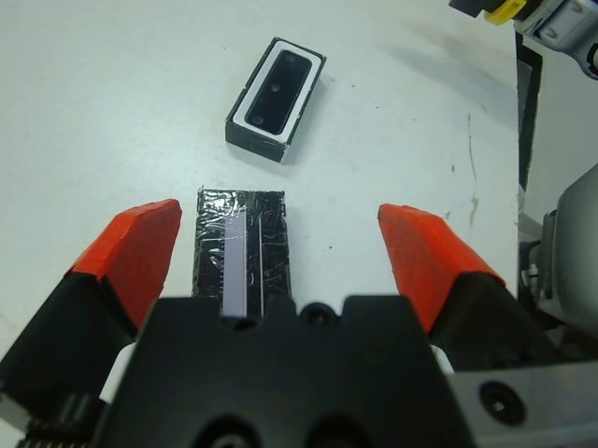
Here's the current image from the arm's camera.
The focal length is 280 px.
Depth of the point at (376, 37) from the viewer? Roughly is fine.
0.31 m
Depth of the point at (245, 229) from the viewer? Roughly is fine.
0.16 m
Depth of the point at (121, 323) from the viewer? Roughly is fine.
0.08 m
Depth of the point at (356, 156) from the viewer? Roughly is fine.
0.24 m
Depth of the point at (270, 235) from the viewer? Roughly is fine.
0.17 m
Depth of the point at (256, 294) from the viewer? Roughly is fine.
0.15 m
